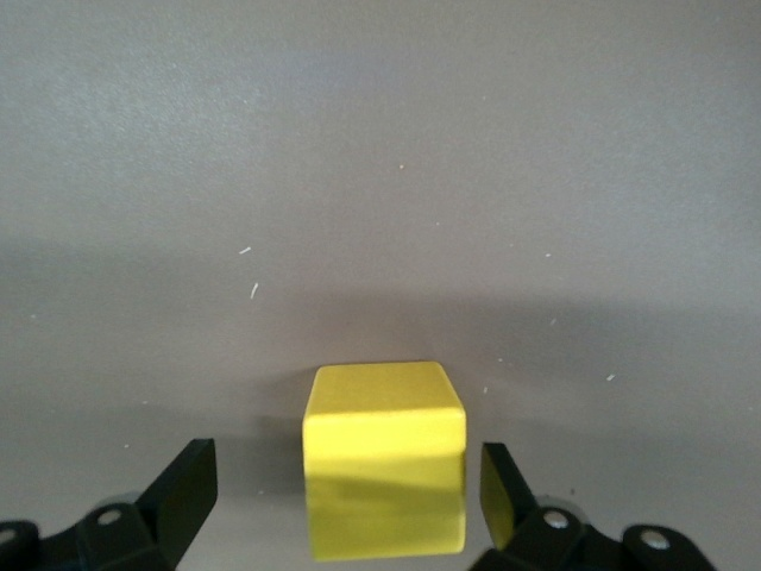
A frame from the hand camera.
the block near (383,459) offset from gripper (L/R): Right 1.1 centimetres.
